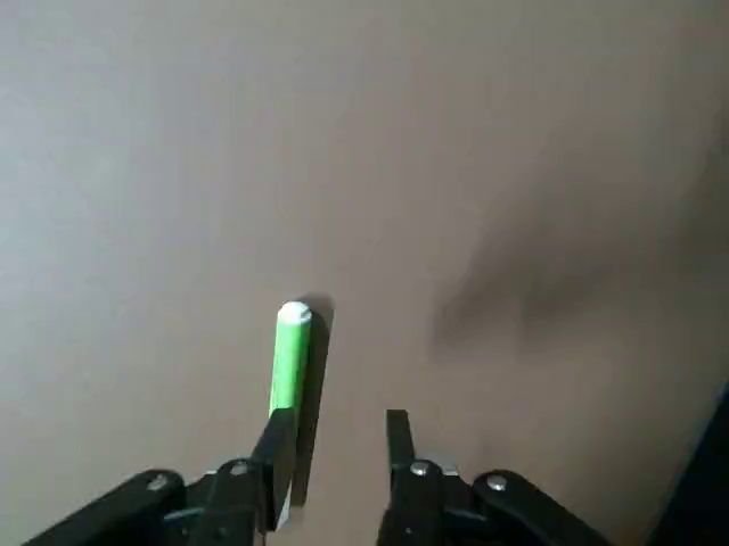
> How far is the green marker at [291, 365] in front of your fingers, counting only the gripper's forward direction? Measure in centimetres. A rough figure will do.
5 centimetres.
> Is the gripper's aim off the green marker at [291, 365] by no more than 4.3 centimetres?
Yes.
